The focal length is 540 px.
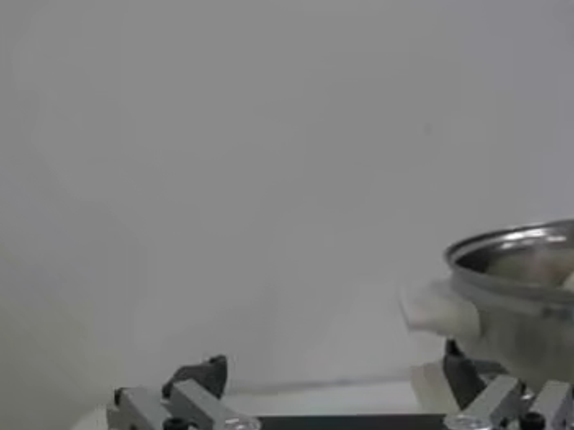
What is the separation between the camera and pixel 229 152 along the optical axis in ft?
2.230

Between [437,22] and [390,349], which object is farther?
[390,349]

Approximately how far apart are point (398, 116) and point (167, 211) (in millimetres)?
314

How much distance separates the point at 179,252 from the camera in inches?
27.48

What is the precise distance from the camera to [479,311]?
12.06 inches

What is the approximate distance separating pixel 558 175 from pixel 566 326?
0.476m

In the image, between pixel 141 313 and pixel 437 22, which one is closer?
pixel 437 22

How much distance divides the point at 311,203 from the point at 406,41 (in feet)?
0.750

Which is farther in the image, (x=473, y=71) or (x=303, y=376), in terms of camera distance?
(x=303, y=376)

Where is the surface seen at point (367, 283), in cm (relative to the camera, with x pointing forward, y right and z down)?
(69.6, 10.5, 9.0)

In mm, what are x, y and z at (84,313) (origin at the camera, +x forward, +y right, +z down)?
(712, -266, 129)

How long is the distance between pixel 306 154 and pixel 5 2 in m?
0.404

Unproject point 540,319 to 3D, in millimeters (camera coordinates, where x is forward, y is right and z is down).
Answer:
(266, 130, 53)

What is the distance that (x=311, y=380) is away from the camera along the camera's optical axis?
2.340 feet

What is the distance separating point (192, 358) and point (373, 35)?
474mm

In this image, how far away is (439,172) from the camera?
2.215ft

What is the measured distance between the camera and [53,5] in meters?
0.664

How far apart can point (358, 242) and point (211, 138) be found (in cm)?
22.8

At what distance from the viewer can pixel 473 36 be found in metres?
0.653

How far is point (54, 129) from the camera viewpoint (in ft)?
2.240

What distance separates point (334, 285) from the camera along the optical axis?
2.287 feet
